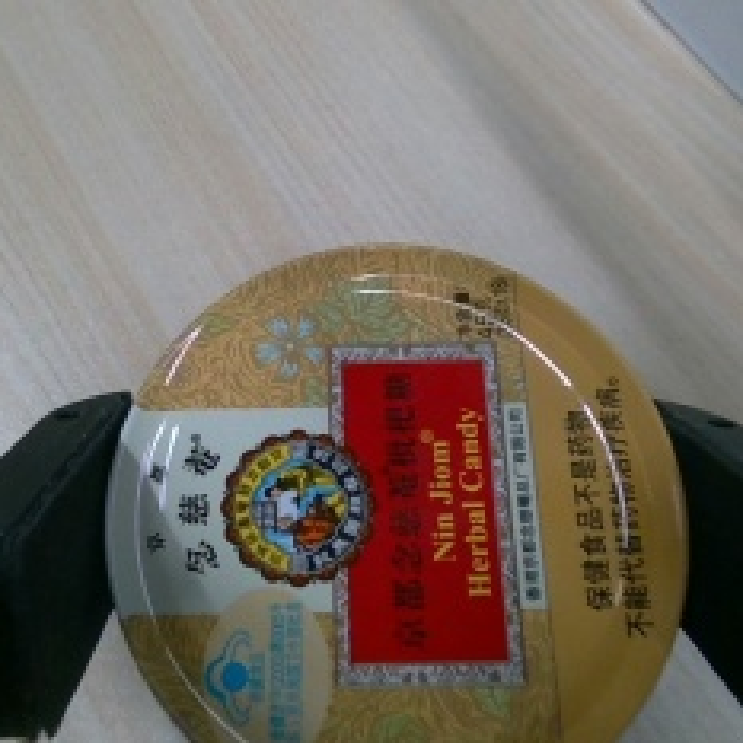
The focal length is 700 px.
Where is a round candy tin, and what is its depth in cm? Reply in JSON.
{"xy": [400, 553], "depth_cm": 7.3}
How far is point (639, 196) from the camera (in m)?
0.135
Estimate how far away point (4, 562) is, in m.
0.062
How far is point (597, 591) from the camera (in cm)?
7.1
